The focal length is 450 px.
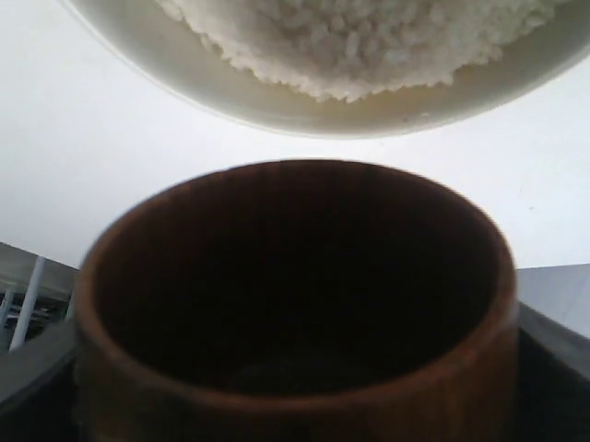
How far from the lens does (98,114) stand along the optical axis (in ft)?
0.731

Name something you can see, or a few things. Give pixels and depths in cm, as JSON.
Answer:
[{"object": "bowl", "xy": [230, 91], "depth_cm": 13.7}, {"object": "wooden cup", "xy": [277, 413], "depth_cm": 5.5}]

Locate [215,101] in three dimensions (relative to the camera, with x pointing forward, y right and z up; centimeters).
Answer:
(13.3, -2.3, 2.9)

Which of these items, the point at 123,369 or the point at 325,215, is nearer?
the point at 123,369

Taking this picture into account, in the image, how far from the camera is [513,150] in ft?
0.735

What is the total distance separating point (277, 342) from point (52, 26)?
0.146m

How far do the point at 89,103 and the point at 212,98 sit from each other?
11.1cm

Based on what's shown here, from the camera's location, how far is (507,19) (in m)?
0.116

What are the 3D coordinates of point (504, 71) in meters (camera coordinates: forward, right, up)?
(0.121, 0.055, 0.035)

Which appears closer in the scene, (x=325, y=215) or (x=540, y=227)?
(x=325, y=215)

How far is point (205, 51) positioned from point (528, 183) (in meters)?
0.196

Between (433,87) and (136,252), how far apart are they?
9.4 cm

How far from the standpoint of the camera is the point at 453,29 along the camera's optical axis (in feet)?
0.401

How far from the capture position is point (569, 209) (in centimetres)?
27.5

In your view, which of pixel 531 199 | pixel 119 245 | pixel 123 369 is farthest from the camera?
pixel 531 199

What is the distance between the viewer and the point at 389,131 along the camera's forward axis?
0.446 ft

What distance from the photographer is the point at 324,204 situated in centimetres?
11.2

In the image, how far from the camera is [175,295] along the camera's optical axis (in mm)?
107
